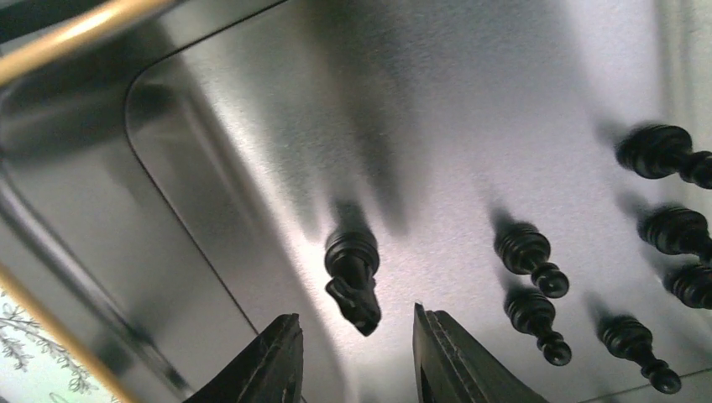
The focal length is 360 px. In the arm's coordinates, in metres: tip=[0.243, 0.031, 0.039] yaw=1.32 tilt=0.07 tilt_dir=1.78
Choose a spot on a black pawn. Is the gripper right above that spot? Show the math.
Black pawn: pixel (626, 336)
Going straight down, the gripper lands at: (364, 328)
Gap right in the image ≈ 0.096 m
Gap up in the image ≈ -0.030 m
Image right, in the arm's axes = (cos(yaw), sin(yaw)) = (cos(1.32), sin(1.32)) = (0.248, 0.969)
Image up, in the arm's axes = (-sin(yaw), cos(yaw)) = (-0.969, 0.248)
Move = gap right · image right + gap up · image up = 0.096 · (0.248, 0.969) + (-0.030) · (-0.969, 0.248) = (0.053, 0.086) m
Target = tip + move = (0.243, 0.031) + (0.053, 0.086) = (0.296, 0.117) m
Distance to move = √(0.053² + 0.086²) = 0.101 m
Lined up (within 0.02 m)? 0.101 ≥ 0.02, so no
